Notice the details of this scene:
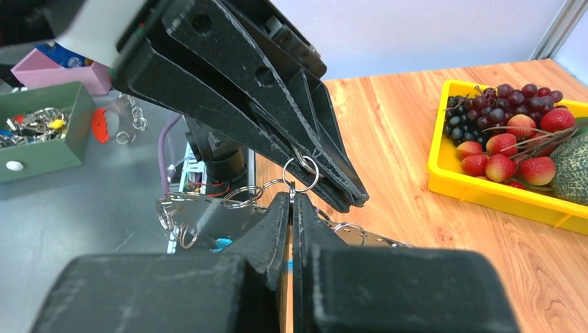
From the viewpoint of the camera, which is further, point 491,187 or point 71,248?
point 71,248

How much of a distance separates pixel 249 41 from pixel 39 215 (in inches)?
21.88

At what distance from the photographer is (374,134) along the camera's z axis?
1.868 ft

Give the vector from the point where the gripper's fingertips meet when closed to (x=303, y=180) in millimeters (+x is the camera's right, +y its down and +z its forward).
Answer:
(12, -10, 1)

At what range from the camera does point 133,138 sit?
0.59 m

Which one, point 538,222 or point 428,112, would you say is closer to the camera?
point 538,222

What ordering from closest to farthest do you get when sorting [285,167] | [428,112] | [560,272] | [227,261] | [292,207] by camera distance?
[227,261]
[292,207]
[285,167]
[560,272]
[428,112]

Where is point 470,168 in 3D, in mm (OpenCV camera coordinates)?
(278, 6, 458)

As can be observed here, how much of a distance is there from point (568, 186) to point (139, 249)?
23.87 inches

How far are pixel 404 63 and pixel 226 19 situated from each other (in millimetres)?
709

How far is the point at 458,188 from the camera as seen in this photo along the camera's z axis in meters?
0.44

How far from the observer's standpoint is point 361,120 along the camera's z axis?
1.957ft

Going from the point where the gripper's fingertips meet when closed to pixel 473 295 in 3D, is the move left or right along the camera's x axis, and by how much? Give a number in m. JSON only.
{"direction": "right", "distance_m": 0.025}

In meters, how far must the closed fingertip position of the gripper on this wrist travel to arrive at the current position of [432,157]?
0.37

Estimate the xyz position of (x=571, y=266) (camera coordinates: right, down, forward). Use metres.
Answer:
(0.373, 0.135, 0.392)

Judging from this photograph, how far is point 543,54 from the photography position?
0.73 meters

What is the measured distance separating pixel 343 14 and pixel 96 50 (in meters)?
0.61

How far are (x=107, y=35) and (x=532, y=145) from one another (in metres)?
0.52

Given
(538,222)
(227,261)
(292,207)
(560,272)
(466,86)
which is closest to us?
(227,261)

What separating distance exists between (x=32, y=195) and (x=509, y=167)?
76.8 cm

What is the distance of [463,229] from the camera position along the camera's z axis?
0.43 m

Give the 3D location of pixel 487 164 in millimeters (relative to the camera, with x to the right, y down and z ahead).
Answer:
(293, 0, 441)

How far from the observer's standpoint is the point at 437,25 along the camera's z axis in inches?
26.06

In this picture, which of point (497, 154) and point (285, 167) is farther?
point (497, 154)

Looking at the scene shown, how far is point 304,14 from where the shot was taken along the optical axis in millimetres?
623

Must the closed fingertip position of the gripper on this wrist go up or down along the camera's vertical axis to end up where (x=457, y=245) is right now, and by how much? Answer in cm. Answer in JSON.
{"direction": "down", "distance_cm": 9.7}

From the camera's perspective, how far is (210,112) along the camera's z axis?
0.443 ft
